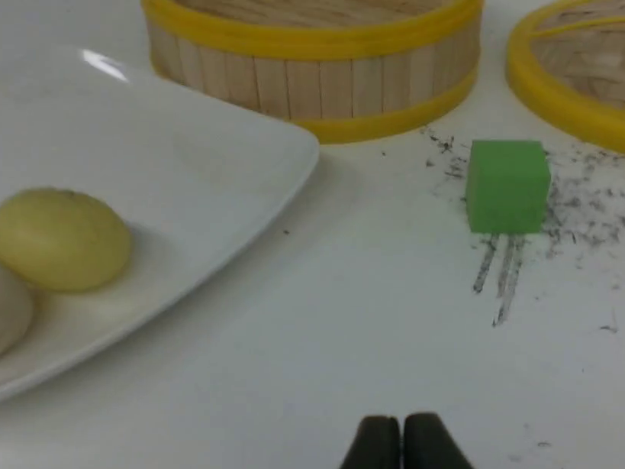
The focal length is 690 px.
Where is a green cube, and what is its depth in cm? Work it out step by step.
Position in the image: (507, 189)
Edges: (507, 233), (509, 140)
Size in the image = √((509 - 507)² + (233 - 140)²) = 93 px
Physical size ≈ 4.5 cm
Distance from the camera = focal length × physical size / size in the image = 690 × 4.5 / 93 = 33.4 cm
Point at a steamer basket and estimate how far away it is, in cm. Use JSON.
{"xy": [358, 67], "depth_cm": 38.1}
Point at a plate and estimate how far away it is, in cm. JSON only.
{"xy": [69, 121], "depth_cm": 41.3}
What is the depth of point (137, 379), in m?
0.271
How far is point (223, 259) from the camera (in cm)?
30.5
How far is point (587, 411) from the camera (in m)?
0.261
